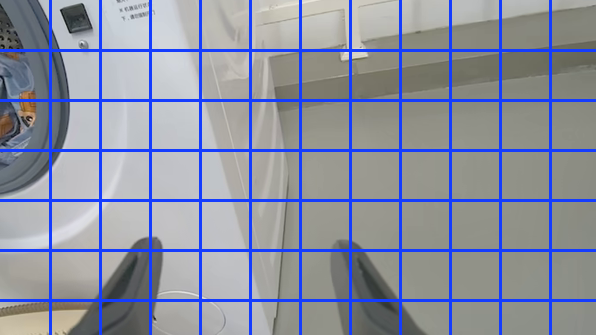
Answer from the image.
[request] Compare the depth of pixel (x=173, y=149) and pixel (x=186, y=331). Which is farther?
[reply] pixel (x=186, y=331)
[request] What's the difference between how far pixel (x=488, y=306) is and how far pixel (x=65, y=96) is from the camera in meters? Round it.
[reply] 0.17
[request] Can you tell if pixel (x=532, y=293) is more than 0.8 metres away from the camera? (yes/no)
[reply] no
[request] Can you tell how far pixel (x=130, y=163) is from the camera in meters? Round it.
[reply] 0.38
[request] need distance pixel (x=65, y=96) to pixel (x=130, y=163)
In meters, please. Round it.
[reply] 0.09
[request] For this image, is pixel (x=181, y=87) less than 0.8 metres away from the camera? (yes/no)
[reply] yes
